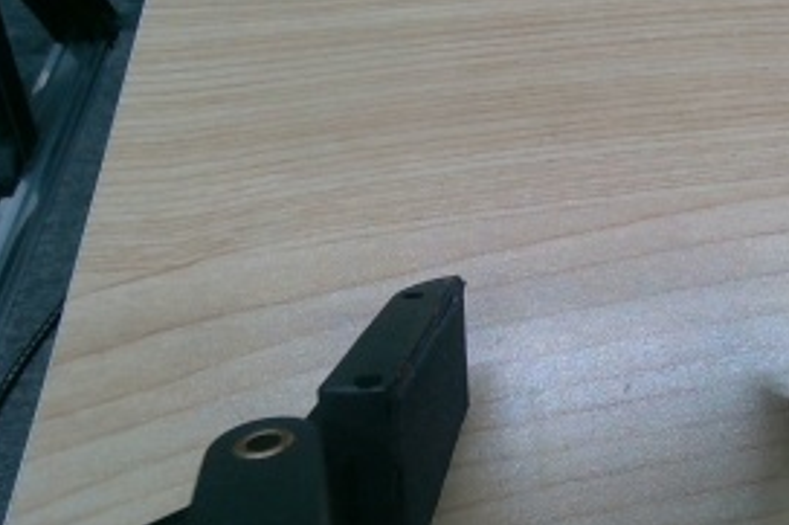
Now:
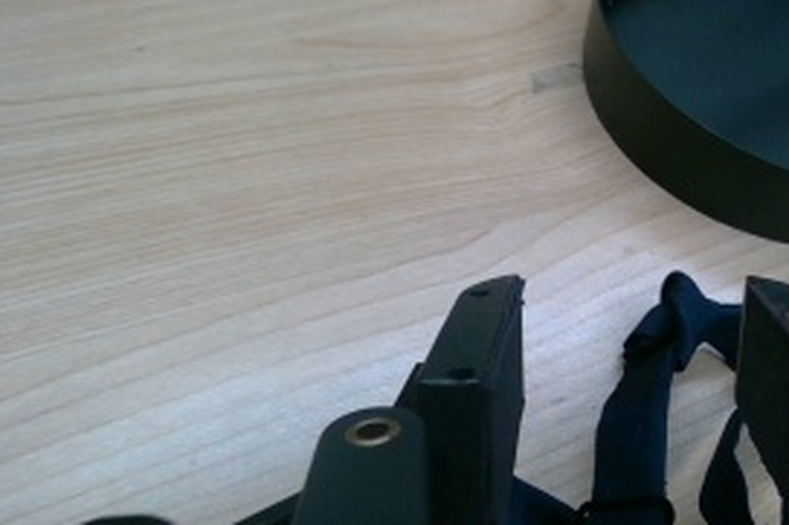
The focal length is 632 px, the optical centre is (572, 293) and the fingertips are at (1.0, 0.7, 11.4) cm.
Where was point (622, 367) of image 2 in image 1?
out of view
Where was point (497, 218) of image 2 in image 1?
out of view
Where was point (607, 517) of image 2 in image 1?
out of view
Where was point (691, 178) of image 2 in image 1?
out of view
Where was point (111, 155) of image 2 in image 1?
[518, 25]
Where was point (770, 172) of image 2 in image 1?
out of view
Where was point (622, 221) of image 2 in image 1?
out of view
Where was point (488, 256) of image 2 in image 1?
out of view
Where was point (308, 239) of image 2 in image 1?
[746, 139]
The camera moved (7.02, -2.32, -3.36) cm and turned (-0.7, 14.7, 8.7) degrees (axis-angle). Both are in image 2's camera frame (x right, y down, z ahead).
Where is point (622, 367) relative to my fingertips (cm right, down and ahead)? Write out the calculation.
In image 1: out of view, so can't triangulate
Depth by eye ≈ 17.0 cm
Right of the camera = (x - centre x) × depth / focal length = (622 - 572) × 17.0 / 632 = 1.3 cm
Down from the camera = (y - centre y) × depth / focal length = (367 - 293) × 17.0 / 632 = 2.0 cm
From the fingertips = (right, down, depth) - fingertips = (1.3, 2.0, 17.0) - (1.0, 0.7, 11.4) = (0.3, 1.3, 5.6) cm
Would the fingertips close on that exact spot? no
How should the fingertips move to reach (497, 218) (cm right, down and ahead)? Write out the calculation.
In image 1: out of view, so can't triangulate
Depth by eye ≈ 18.9 cm
Right of the camera = (x - centre x) × depth / focal length = (497 - 572) × 18.9 / 632 = -2.2 cm
Down from the camera = (y - centre y) × depth / focal length = (218 - 293) × 18.9 / 632 = -2.2 cm
From the fingertips = (right, down, depth) - fingertips = (-2.2, -2.2, 18.9) - (1.0, 0.7, 11.4) = (-3.2, -2.9, 7.5) cm
Would the fingertips close on that exact spot? no
